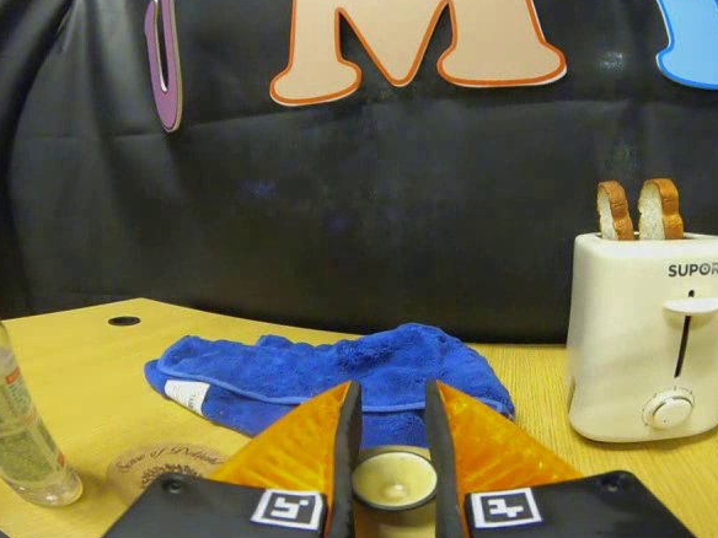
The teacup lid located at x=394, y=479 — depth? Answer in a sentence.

From the viewpoint of this photo, the teacup lid located at x=394, y=479 is 10.4 cm away.

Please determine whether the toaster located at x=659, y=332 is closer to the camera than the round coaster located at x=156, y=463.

yep

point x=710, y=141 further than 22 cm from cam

yep

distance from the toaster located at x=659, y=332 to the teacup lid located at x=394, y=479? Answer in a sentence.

The real-world distance between the toaster located at x=659, y=332 and the teacup lid located at x=394, y=479 is approximately 19.4 cm.

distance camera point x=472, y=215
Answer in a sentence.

Measured from the camera, point x=472, y=215 is 44.3 cm away.

